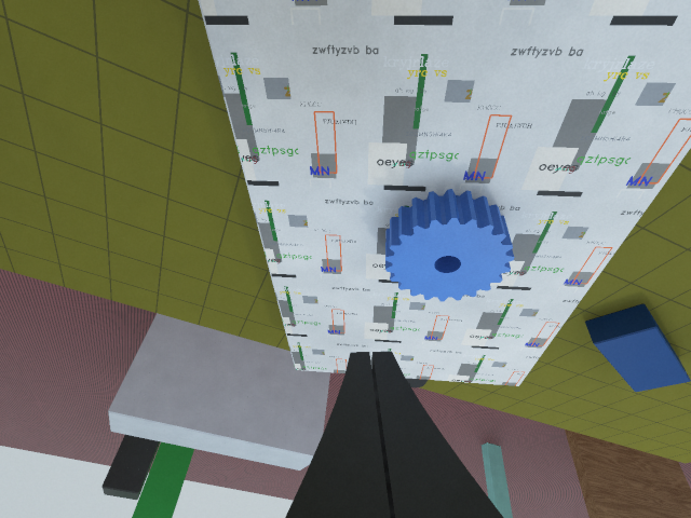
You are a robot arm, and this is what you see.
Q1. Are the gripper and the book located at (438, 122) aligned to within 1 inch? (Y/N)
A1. N

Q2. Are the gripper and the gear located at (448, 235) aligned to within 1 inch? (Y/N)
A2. N

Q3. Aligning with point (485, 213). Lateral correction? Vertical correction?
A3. Right: 1.8 inches, up: 1.3 inches

